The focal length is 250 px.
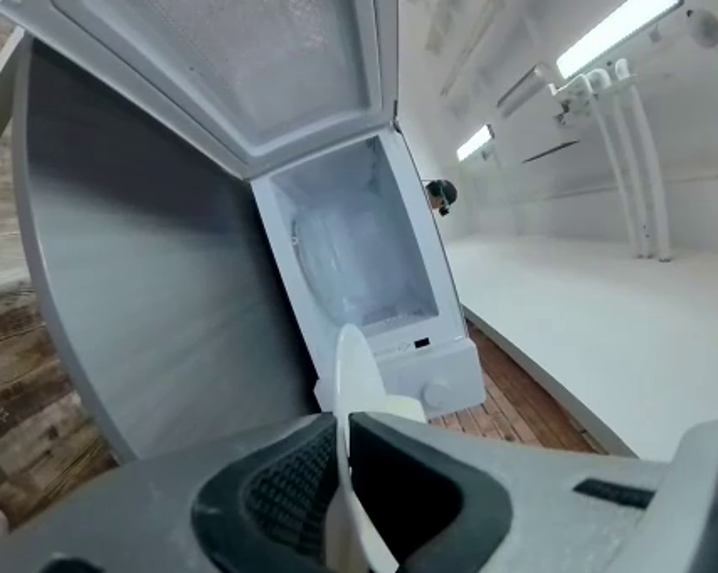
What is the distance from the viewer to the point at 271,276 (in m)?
0.379

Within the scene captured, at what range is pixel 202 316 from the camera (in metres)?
0.203

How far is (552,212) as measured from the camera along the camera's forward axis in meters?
2.583

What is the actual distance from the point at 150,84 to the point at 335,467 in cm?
30.4

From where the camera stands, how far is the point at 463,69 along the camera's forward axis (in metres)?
3.212

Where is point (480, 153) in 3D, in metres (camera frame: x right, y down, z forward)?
(1.810, -1.955, 3.375)

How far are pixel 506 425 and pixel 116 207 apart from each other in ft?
3.857

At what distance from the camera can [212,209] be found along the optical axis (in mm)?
265

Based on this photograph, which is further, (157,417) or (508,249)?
(508,249)

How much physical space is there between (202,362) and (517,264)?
2.555 m

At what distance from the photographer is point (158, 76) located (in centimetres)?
13.8

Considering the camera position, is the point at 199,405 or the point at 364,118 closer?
the point at 199,405

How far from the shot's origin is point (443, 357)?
1.113 feet

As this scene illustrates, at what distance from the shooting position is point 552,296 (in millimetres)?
1372

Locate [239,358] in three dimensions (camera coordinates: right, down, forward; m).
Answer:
(-0.122, 0.075, 0.239)

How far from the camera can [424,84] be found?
3.999 m

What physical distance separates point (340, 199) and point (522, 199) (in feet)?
11.458

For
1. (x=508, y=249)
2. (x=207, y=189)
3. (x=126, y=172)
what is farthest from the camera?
(x=508, y=249)

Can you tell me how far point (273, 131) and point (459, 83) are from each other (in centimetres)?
488.3

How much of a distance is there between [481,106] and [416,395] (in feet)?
14.804

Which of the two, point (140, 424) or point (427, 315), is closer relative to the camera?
point (140, 424)

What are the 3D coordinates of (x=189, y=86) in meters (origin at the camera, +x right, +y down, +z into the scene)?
(-0.150, -0.184, 0.167)

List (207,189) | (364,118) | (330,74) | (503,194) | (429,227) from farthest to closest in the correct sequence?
(503,194) > (429,227) > (364,118) > (207,189) > (330,74)
